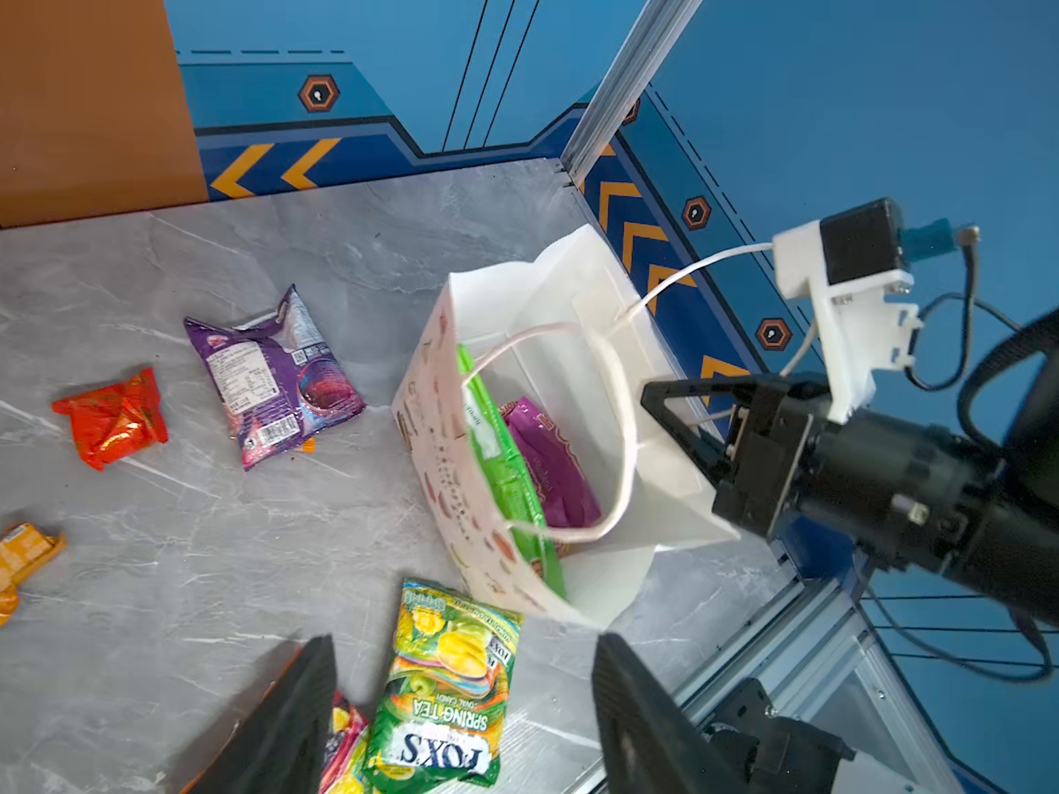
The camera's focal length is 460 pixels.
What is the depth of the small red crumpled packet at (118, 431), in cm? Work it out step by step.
Actual span ~ 6.8 cm
Endpoints: (102, 388), (128, 456)
Span in the image = sqrt((128 - 102)**2 + (456 - 388)**2) = 73 px
Depth = focal length * actual span / span in the image = 460 * 6.8 / 73 = 42.8 cm
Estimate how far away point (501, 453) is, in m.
0.320
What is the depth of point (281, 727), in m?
0.068
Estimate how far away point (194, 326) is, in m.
0.449
